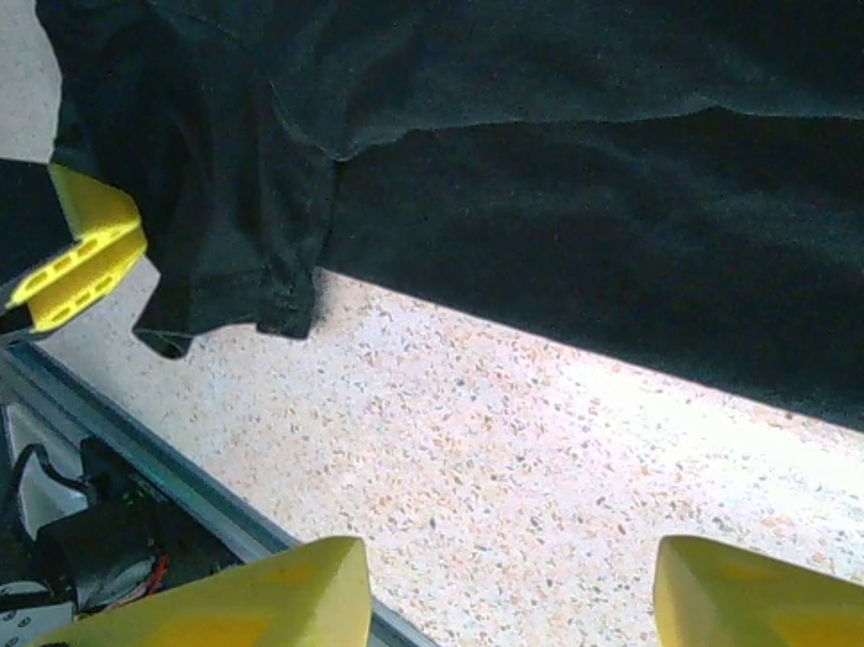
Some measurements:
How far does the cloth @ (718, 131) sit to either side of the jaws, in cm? 5.7 centimeters right, roughly.
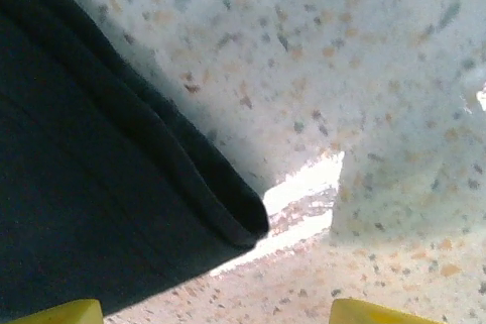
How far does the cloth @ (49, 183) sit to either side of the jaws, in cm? 4.4 centimeters left, roughly.
